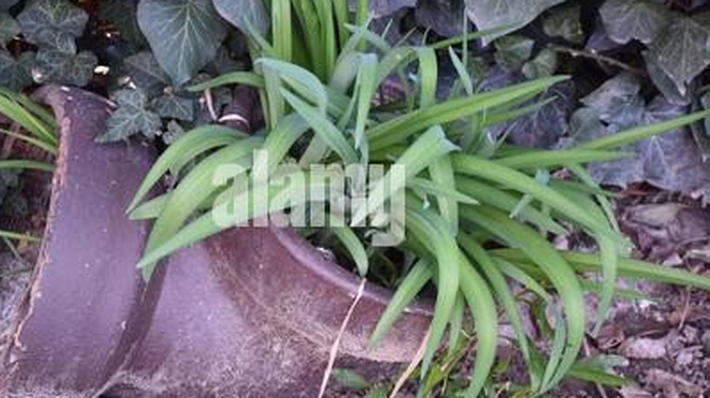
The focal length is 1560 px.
The camera sees the old pipe near (166, 320) at a depth of 4.8ft.
The distance of the dark green ivy leaf near (182, 34) from the old pipe near (166, 320) is about 0.9ft.
Between the spot at pixel (79, 202) and the spot at pixel (229, 386), the distance is 0.8ft.
The camera's distance to the dark green ivy leaf near (182, 34) comes out to 4.7ft.
The scene depth at the spot at pixel (79, 202) is 4.5ft.
The spot at pixel (229, 386) has a depth from the camera of 4.9ft.
